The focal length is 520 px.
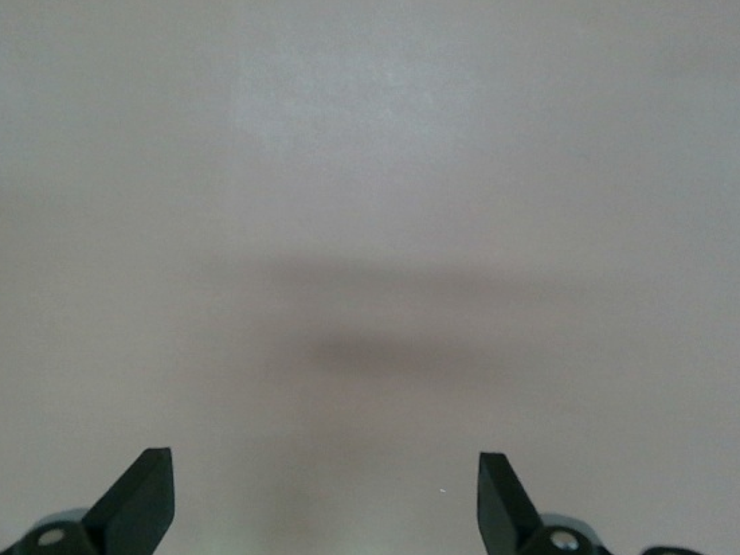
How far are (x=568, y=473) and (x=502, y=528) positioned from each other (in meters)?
0.563

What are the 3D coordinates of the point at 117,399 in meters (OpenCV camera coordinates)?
(-0.299, 0.145, 0.610)

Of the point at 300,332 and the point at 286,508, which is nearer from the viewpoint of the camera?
the point at 300,332

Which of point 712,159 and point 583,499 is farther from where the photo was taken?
point 583,499

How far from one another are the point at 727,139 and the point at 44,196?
73.1cm

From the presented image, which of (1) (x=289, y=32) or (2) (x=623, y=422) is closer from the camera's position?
(1) (x=289, y=32)

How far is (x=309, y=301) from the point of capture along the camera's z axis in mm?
580

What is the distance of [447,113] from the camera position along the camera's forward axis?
53.7 centimetres

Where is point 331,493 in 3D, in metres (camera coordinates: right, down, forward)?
(-0.047, 0.262, 0.629)

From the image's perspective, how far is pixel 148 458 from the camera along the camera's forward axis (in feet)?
0.461

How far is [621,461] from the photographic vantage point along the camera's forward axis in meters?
0.612

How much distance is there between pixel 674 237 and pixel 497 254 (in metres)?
0.191

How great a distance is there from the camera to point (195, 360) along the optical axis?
59.8 centimetres

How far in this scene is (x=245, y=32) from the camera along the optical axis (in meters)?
0.525

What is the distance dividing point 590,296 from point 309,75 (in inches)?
15.08

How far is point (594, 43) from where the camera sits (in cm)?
52.0

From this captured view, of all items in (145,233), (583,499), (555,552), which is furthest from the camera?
(583,499)

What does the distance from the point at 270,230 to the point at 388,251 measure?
0.131 meters

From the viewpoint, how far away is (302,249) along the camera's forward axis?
569mm

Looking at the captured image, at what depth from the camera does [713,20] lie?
0.514 m

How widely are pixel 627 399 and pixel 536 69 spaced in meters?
0.381

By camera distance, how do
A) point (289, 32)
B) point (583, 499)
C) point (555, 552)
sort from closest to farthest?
point (555, 552)
point (289, 32)
point (583, 499)

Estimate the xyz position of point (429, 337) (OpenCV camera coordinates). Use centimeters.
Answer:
(6.6, 6.8, 58.6)
